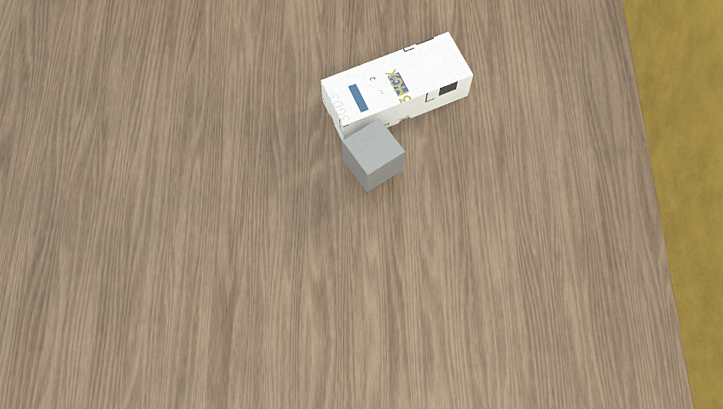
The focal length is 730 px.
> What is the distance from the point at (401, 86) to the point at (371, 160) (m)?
About 0.093 m.
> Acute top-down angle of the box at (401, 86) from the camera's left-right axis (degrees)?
About 24 deg.
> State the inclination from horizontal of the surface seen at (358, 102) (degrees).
About 0 deg.
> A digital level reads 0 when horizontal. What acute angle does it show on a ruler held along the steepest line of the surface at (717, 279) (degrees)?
About 90 deg.
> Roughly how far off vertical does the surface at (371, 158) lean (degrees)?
About 90 deg.
